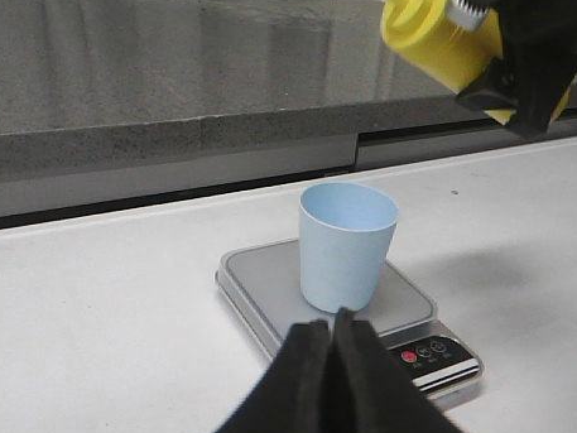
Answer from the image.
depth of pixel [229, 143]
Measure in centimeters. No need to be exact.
67 centimeters
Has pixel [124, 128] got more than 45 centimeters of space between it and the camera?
Yes
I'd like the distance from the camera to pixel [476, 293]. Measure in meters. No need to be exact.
0.57 meters
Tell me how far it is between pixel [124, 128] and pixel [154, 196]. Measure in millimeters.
97 millimeters
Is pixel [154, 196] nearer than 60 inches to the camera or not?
Yes
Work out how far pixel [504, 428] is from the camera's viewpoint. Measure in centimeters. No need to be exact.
43 centimeters
